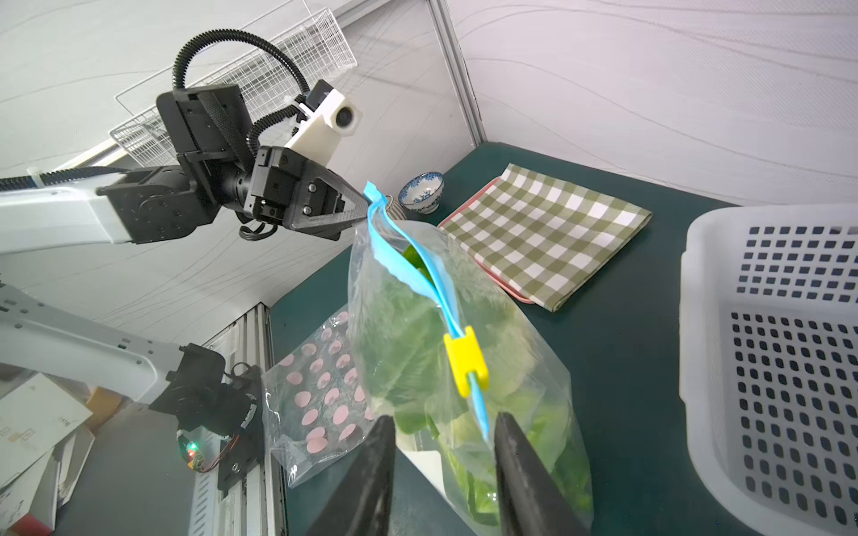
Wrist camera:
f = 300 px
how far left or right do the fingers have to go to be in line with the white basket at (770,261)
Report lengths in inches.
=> right 13.1 in
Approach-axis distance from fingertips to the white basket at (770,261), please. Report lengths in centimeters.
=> ~21.1 cm
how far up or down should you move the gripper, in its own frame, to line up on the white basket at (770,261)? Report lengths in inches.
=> down 1.9 in
